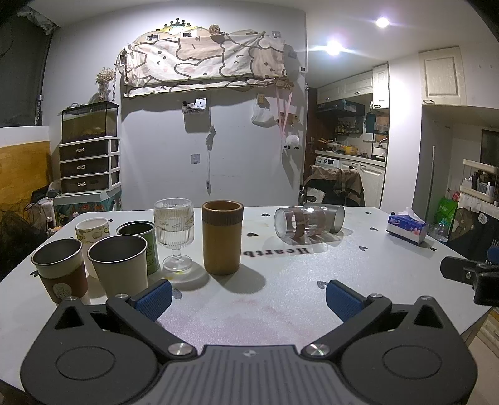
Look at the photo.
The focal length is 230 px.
> A helper must lay a rope straight from the camera to one object. Which requires the longest rope, the patterned mug or the grey cup at [335, 218]?
the grey cup
> To slide the brown cylinder cup at [222, 236] until it touches the patterned mug, which way, left or right, must the brown cylinder cup at [222, 236] be pushed as seen in the image?
left
> If the patterned mug must leave the photo by the nearest side, which way does it travel, left or right?
left
> Pulled directly away from the camera, would the patterned mug lead the way ahead of the grey cup at [335, 218]?
no
> Would it be false to say the grey cup at [335, 218] is to the right of the brown cylinder cup at [222, 236] from the camera's view?
no
